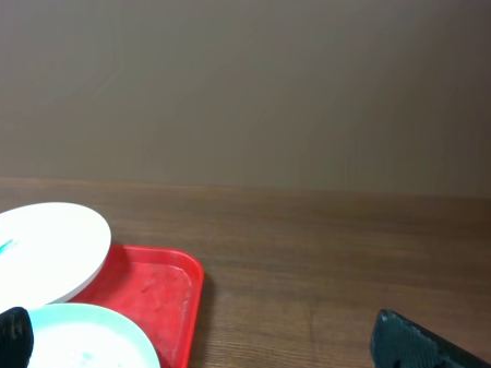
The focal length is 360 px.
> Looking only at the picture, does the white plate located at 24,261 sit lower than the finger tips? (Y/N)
N
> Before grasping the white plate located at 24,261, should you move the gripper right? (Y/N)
N
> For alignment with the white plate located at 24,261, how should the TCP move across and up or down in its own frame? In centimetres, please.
21.0 to the left, 17.1 down
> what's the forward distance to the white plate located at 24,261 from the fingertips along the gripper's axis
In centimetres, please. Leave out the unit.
27.0
